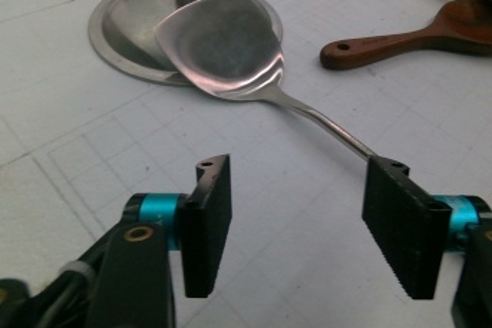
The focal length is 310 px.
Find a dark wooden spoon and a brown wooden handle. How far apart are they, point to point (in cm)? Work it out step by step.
Dark wooden spoon: at (474, 27), depth ~ 27.0 cm
Brown wooden handle: at (347, 53), depth ~ 22.7 cm
Offset across the image ~ 12.8 cm
Depth offset = 27.0 - 22.7 = 4.3 cm
Straight-line distance = sqrt(offset across the image**2 + depth offset**2) = sqrt(12.8**2 + 4.3**2) = 13.5 cm
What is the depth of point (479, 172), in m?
0.195
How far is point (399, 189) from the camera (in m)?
0.081
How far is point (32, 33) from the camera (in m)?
0.222
